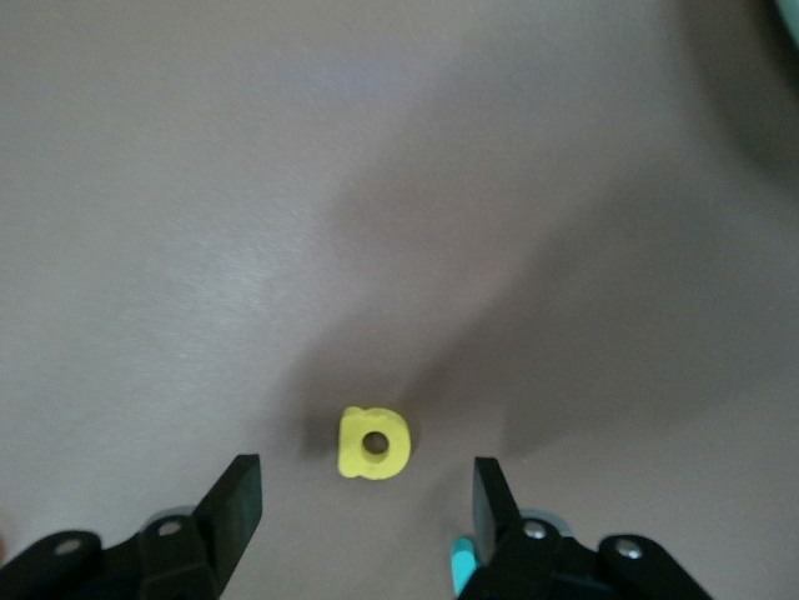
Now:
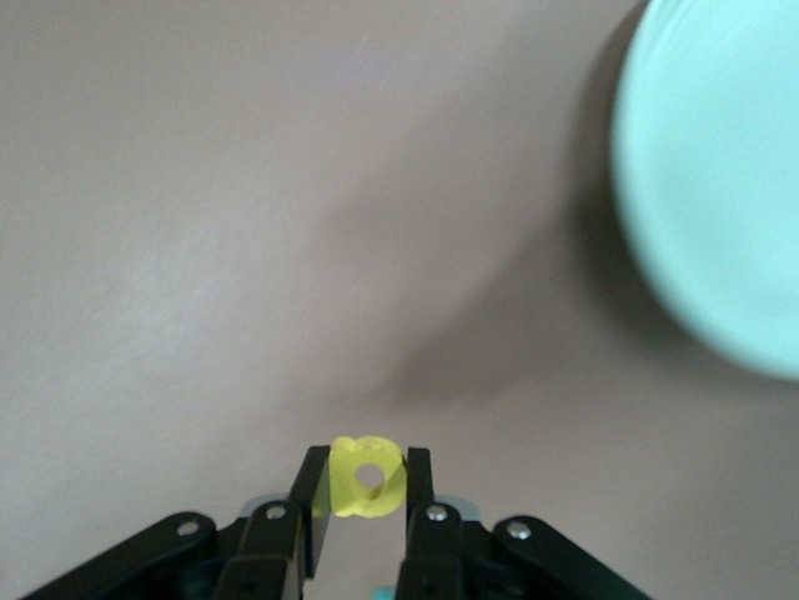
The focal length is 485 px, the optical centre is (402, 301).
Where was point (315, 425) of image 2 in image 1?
[368, 328]
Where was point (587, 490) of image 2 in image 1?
[733, 394]
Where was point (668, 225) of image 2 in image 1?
out of view
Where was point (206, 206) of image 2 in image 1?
[211, 56]
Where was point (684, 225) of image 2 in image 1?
out of view
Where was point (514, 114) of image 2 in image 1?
out of view
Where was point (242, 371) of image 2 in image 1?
[273, 265]
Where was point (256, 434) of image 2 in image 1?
[297, 345]
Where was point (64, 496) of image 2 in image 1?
[83, 435]
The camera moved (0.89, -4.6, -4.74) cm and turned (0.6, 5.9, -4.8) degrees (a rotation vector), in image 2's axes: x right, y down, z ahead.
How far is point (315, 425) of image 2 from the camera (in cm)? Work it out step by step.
Same point in image 1: (368, 328)
Lens distortion: small
Without the rotation = (368, 328) rotated by (-0.6, -5.9, 4.8) degrees = (315, 328)
Disparity in y = 328 − 425 = -97 px
Pixels from centre = 328 − 301 = 27 px
Depth = (focal length × move down − pixels from centre × move ahead) / disparity = (485 × (-4.6) − 27 × (-4.74)) / (-97) = (-2231 − (-127.98)) / (-97) = -2103.02 / (-97) = 21.7 cm
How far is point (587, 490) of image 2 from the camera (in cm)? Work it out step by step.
Same point in image 1: (733, 394)
Lens distortion: small
Without the rotation = (733, 394) rotated by (-0.6, -5.9, 4.8) degrees = (657, 417)
Disparity in y = 417 − 490 = -73 px
Pixels from centre = 417 − 301 = 116 px
Depth = (focal length × move down − pixels from centre × move ahead) / disparity = (485 × (-4.6) − 116 × (-4.74)) / (-73) = (-2231 − (-549.84)) / (-73) = -1681.16 / (-73) = 23.0 cm
